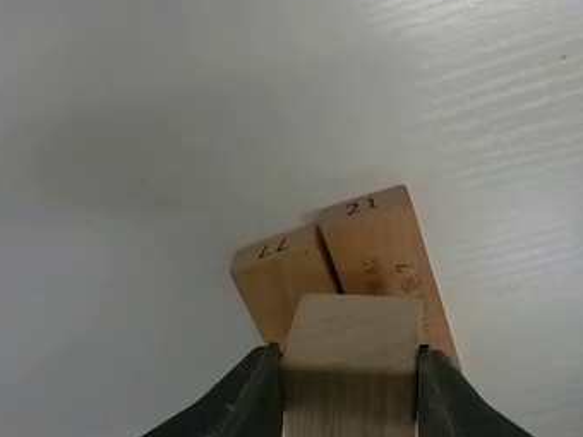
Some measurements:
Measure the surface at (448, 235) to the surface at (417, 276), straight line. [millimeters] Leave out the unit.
18
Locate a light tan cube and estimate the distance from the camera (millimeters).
(352, 403), 138 mm
